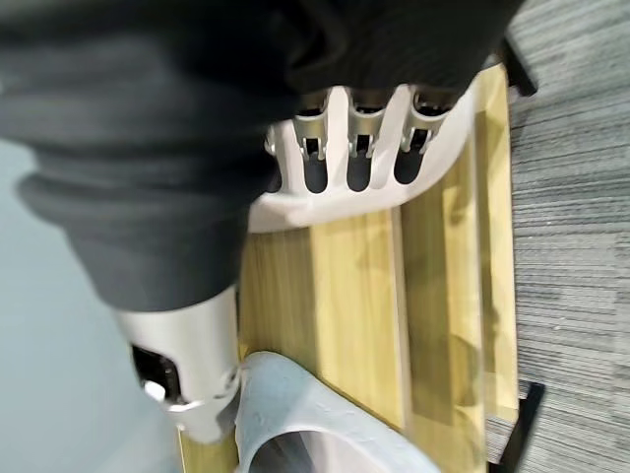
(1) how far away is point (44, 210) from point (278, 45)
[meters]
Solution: 0.046
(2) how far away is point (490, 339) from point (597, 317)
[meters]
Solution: 0.170
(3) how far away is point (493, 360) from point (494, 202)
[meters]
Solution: 0.253
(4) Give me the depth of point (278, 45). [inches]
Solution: 1.9
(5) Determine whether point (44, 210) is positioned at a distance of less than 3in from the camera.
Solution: yep
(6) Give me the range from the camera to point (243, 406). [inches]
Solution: 9.4
